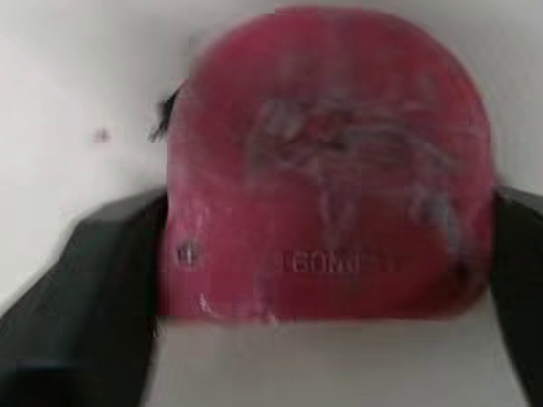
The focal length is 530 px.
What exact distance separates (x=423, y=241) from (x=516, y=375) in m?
0.024

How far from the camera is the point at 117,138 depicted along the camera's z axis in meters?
0.099

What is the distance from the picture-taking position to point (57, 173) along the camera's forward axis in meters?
0.097

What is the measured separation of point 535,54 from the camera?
0.108 meters

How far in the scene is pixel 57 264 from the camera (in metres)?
0.071

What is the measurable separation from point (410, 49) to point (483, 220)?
3.1cm

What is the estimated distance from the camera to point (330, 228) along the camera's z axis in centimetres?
8.3

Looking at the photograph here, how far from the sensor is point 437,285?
0.275 ft

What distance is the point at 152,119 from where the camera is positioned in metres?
0.100

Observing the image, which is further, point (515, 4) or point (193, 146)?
point (515, 4)

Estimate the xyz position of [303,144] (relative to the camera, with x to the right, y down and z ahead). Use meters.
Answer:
(0.005, -0.010, 0.084)

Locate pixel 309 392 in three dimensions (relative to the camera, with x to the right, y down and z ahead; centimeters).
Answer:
(0.6, 3.0, 8.6)

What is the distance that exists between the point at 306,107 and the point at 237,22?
0.033m

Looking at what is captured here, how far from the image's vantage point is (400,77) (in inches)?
3.42

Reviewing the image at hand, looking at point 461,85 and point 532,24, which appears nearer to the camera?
point 461,85

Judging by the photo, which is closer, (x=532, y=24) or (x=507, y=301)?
(x=507, y=301)

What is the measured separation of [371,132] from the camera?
0.085 metres

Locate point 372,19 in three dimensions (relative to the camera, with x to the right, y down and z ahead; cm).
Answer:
(1.8, -3.2, 8.9)

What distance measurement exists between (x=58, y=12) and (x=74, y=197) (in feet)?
0.133

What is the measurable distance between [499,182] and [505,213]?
0.014 meters
